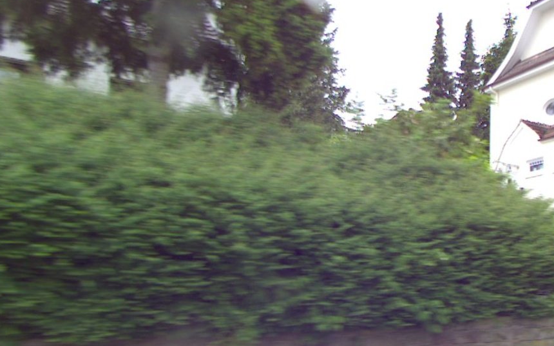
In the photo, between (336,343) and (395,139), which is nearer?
(336,343)

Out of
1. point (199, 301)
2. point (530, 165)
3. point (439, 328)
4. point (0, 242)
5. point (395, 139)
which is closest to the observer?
point (0, 242)

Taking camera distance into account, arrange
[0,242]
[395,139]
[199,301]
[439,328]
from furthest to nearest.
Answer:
[395,139] → [439,328] → [199,301] → [0,242]

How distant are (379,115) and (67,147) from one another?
414cm

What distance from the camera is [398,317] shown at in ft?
21.1

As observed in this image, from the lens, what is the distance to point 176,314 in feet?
18.2

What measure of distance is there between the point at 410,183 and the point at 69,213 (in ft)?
12.0

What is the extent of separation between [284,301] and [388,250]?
1.22m

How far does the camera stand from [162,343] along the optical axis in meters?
5.60

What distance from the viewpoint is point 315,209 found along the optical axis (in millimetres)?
6141

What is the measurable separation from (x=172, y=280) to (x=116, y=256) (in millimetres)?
489

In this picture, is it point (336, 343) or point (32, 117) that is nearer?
point (32, 117)

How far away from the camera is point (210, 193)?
581 centimetres

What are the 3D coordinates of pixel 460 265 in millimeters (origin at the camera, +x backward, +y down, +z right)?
(-6734, 957, 2015)

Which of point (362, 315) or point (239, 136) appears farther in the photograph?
point (239, 136)

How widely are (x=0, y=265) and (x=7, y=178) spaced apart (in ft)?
2.18

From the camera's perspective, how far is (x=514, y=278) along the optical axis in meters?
6.99

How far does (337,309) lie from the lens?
611cm

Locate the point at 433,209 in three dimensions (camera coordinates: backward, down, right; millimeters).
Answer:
(-6760, 372, 1707)

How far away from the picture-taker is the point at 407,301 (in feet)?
21.1

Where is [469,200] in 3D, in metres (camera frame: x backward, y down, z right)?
(-7.25, 0.29, 2.27)

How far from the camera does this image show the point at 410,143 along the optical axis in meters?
8.39

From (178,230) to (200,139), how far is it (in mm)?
1421
